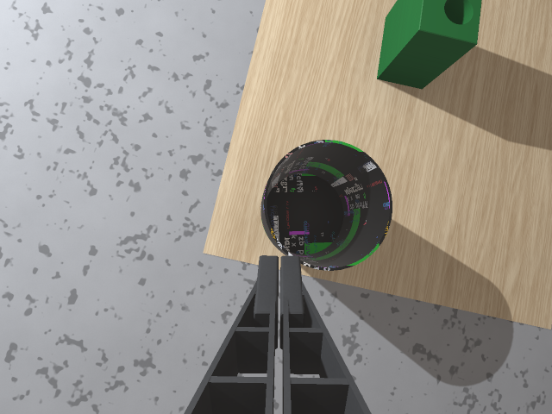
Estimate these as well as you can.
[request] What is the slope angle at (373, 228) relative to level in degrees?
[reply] 89°.
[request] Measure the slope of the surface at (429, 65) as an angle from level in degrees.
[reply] 90°.
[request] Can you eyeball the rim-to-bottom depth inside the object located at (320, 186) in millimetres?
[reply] 80 millimetres.
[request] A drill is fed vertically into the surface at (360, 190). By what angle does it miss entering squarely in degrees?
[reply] 88°.
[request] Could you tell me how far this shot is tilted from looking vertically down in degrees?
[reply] 8°.
